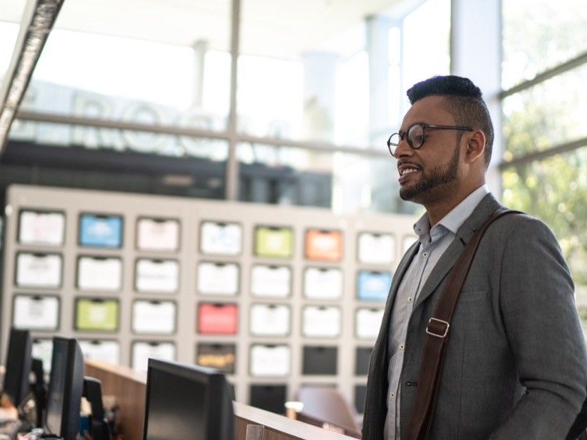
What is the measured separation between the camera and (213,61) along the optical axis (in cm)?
757

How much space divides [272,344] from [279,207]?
3.76ft

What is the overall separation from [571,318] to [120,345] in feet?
16.9

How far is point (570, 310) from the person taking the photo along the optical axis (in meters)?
1.60

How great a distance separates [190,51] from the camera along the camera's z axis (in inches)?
296

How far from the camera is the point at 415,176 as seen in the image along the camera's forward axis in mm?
1817

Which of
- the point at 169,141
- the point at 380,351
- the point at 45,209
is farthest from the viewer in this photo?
the point at 169,141

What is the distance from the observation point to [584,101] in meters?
6.90

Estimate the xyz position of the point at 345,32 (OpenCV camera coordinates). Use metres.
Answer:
(0.50, -1.82, 8.00)

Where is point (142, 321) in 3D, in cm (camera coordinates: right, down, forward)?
(-120, 81, 638)

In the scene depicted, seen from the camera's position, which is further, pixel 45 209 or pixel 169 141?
pixel 169 141

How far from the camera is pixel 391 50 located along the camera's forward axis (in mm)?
8111

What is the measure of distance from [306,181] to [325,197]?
0.23 metres

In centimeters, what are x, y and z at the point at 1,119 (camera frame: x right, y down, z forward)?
(-190, -66, 523)

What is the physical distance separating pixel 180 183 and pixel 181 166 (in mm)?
166

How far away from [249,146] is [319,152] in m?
0.68

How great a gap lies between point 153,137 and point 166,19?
114cm

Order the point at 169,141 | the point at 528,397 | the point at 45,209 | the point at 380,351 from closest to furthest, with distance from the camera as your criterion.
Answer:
the point at 528,397, the point at 380,351, the point at 45,209, the point at 169,141

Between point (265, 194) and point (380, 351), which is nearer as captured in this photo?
point (380, 351)

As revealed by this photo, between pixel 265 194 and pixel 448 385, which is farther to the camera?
pixel 265 194

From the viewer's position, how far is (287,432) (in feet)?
5.52

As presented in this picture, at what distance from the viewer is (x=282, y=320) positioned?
676 cm

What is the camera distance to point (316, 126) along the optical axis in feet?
25.4
